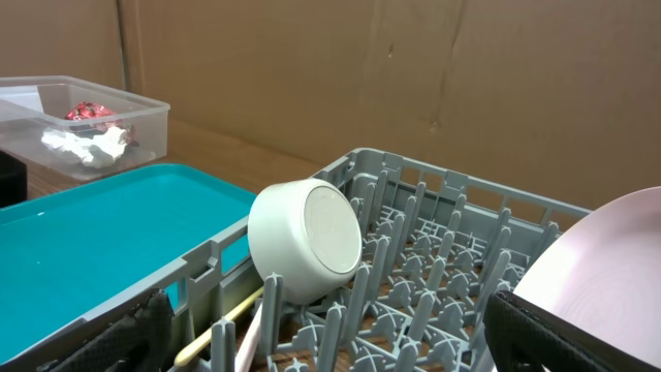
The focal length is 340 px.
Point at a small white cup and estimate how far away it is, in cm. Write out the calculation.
Position in the image: (304, 230)
Endpoints: (277, 185), (329, 290)
Apparent size = sqrt((329 - 277)^2 + (290 - 185)^2) = 117 px
Actual size: about 10.2 cm
Depth = focal length * actual size / apparent size = 340 * 10.2 / 117 = 29.6 cm
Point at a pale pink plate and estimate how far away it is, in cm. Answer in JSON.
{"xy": [591, 280], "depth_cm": 27.0}
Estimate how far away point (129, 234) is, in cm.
40.9
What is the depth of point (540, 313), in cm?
7.5
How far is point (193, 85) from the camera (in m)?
0.828
